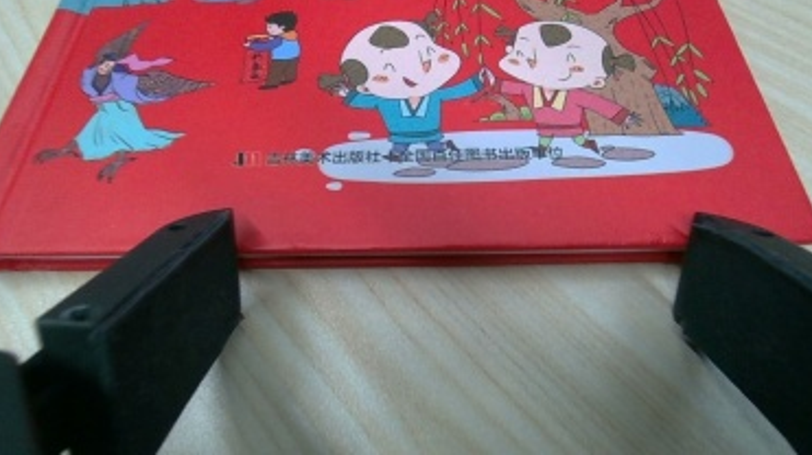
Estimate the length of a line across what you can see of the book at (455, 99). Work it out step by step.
True size ≈ 16.8 cm
Edges: (12, 99), (760, 99)
Apparent size = 760 - 12 = 748 px
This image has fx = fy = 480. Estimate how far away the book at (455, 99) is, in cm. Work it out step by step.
Depth = focal length * true size / apparent size = 480 * 16.8 / 748 = 10.8 cm
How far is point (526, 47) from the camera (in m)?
0.11
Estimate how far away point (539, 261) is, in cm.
9.2
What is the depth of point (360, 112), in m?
0.10
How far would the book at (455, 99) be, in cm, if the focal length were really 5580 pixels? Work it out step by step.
Depth = focal length * true size / apparent size = 5580 * 16.8 / 748 = 125.3 cm
